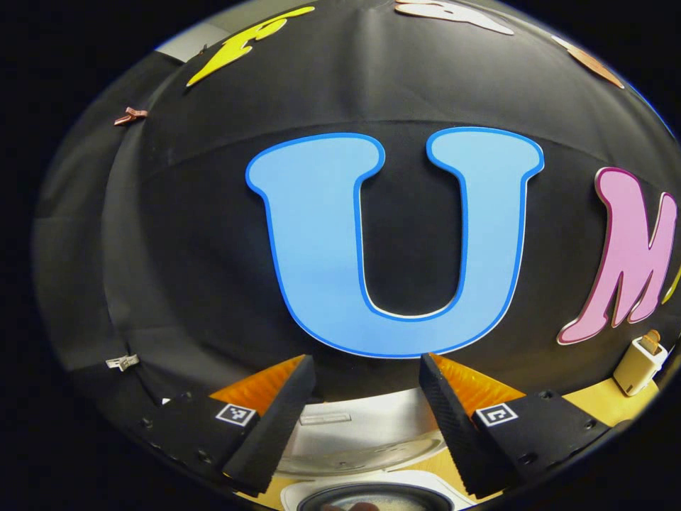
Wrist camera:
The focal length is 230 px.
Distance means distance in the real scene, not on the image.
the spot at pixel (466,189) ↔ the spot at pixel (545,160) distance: 5 in
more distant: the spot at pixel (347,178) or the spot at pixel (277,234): the spot at pixel (277,234)
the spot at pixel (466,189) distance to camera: 8 in
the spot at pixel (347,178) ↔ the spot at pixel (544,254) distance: 10 in
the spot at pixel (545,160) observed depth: 6 in
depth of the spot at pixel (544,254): 7 in
